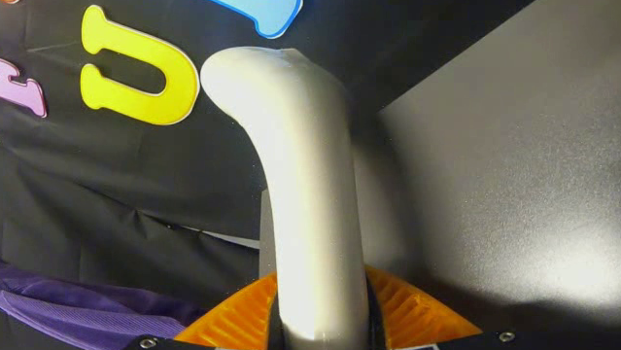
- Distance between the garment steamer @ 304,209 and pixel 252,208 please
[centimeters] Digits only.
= 86
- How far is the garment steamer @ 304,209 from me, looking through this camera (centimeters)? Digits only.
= 12
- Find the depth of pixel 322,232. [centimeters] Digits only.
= 11
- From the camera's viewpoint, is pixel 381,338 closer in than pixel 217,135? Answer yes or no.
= Yes.
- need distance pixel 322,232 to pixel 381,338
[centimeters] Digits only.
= 5
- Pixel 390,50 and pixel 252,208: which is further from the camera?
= pixel 252,208
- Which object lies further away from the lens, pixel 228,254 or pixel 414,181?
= pixel 228,254
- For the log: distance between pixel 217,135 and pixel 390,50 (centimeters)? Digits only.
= 44
